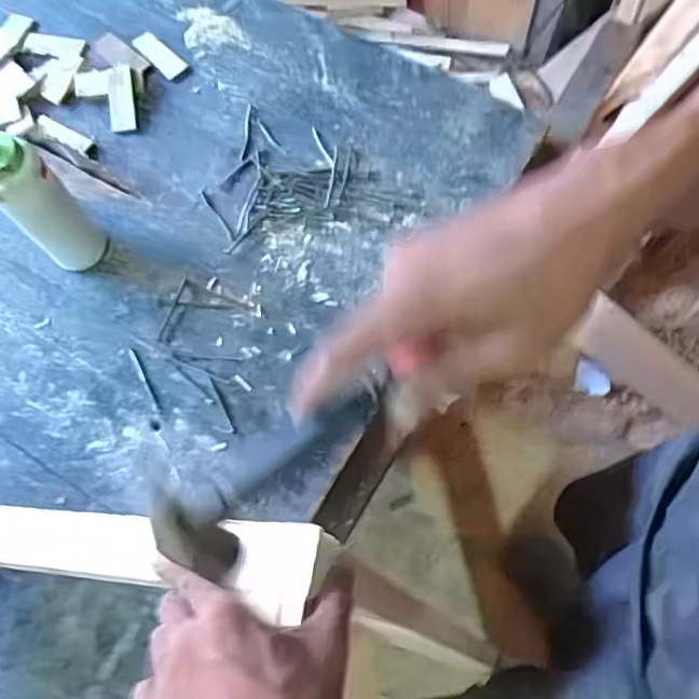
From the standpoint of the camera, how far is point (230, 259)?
633mm

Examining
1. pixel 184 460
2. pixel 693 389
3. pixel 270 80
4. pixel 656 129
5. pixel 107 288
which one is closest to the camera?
pixel 656 129

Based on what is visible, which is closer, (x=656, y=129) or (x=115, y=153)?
(x=656, y=129)

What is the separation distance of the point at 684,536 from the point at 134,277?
1.736 feet

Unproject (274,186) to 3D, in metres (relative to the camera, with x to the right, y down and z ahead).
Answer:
(-0.078, -0.170, 0.649)

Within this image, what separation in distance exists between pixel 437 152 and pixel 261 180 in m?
0.189

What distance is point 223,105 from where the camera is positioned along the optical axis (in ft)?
2.283

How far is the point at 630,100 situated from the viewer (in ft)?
3.845

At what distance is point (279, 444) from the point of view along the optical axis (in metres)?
0.568

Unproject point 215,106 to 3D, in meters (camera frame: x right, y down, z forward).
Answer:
(-0.149, -0.271, 0.696)

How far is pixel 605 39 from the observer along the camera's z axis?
74.5cm

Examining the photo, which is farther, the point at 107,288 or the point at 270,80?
the point at 270,80

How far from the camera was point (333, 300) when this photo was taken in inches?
24.15

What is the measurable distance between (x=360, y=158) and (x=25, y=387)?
1.334 feet

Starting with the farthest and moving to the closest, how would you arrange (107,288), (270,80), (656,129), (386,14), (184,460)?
1. (386,14)
2. (270,80)
3. (107,288)
4. (184,460)
5. (656,129)

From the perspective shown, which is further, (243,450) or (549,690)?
(549,690)

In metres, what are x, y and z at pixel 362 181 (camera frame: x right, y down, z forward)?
(0.014, -0.176, 0.658)

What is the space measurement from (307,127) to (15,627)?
0.550m

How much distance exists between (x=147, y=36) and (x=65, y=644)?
0.632m

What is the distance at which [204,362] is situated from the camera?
594mm

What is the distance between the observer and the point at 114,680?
50.8 cm

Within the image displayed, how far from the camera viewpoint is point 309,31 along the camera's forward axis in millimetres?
726

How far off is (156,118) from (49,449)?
373 mm
